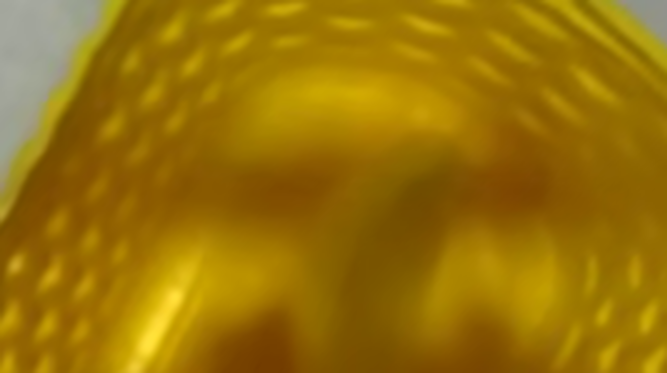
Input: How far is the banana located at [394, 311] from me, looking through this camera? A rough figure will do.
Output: 30 cm
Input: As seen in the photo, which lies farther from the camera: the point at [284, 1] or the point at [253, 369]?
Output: The point at [253, 369]
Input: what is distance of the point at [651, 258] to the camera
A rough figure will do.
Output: 27 cm
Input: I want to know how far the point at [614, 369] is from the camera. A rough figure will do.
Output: 27 cm
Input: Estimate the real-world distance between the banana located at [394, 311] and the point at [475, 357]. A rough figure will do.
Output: 3 cm
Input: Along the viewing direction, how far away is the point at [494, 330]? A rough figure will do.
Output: 30 cm
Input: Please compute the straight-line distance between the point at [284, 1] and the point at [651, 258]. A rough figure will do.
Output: 13 cm
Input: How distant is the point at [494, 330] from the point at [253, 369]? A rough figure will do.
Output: 8 cm
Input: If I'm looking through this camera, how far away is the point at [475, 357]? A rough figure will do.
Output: 30 cm
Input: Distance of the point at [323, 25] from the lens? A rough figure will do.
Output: 28 cm
